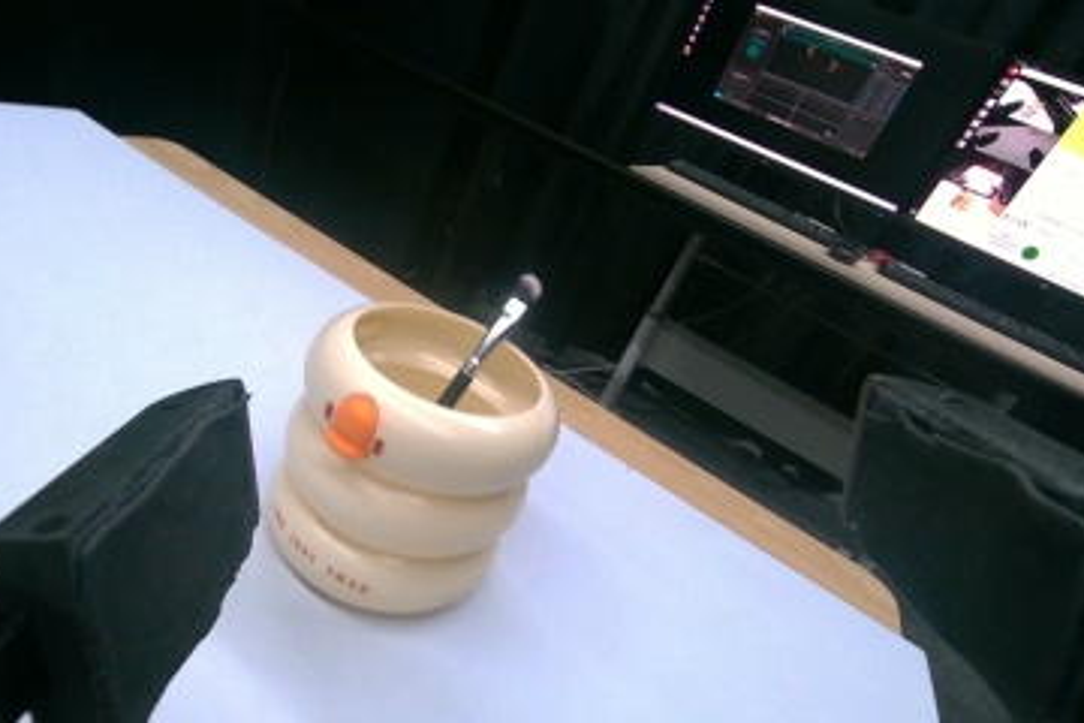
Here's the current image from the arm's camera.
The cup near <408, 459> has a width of 9.5 cm.
